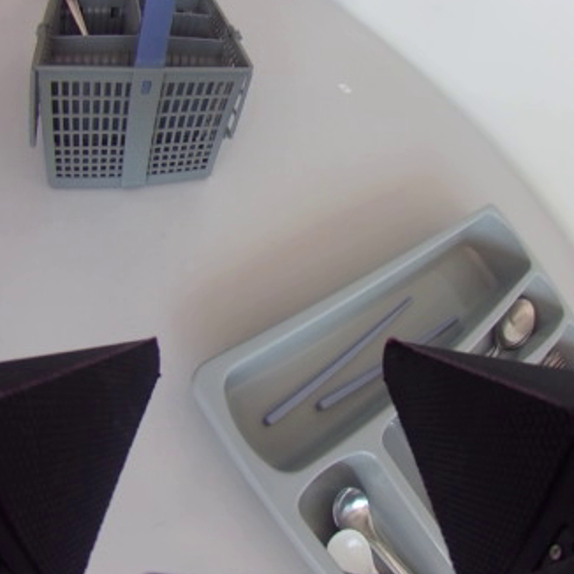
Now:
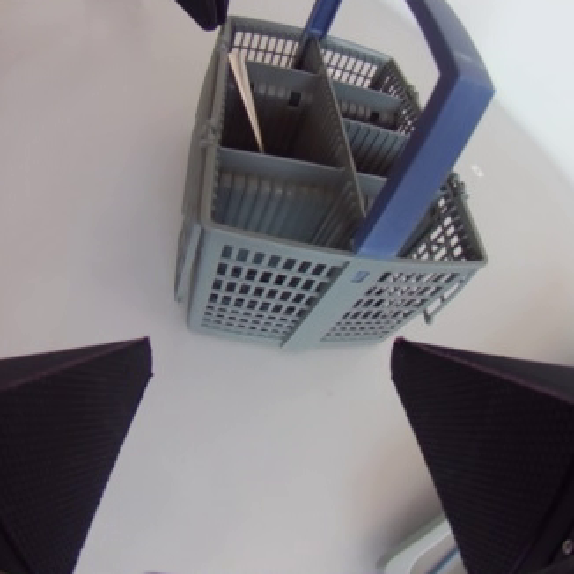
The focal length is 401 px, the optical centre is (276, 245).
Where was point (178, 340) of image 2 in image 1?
[44, 199]
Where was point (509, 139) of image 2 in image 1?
[389, 66]
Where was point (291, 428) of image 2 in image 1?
[125, 257]
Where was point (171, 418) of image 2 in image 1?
[30, 249]
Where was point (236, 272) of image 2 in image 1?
[65, 106]
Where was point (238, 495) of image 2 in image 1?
[75, 309]
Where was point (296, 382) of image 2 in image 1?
[133, 224]
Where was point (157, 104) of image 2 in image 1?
hidden
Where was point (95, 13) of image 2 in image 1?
out of view
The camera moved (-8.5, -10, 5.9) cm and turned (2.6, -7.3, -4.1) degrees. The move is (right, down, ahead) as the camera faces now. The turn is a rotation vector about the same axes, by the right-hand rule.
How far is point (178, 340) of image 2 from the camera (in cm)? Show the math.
Match in image 1: (44, 199)
Lens distortion: too large to triangulate
Depth ~ 24.8 cm
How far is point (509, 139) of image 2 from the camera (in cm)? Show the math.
Match in image 1: (389, 66)
Lens distortion: too large to triangulate
Depth ~ 57.7 cm
